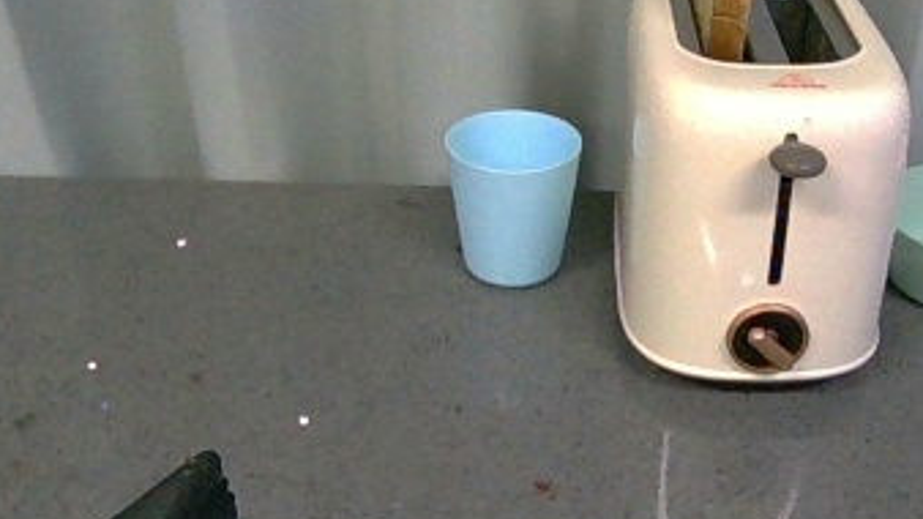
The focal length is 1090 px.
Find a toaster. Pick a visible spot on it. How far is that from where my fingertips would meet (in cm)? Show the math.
Where the fingertips would meet: pixel (675, 494), depth ~ 10.2 cm
Toaster: pixel (765, 159), depth ~ 47.8 cm
Ahead = object depth - fingertip depth = 47.8 - 10.2 = 37.6 cm
Right of the fingertips ~ 7.3 cm
Down from the fingertips ~ -6.7 cm
Straight-line distance = sqrt(ahead**2 + right**2 + down**2) = sqrt(37.6**2 + 7.3**2 + (-6.7)**2) = 38.9 cm
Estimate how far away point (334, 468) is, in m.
0.50
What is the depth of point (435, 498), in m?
0.49
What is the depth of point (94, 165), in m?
0.76
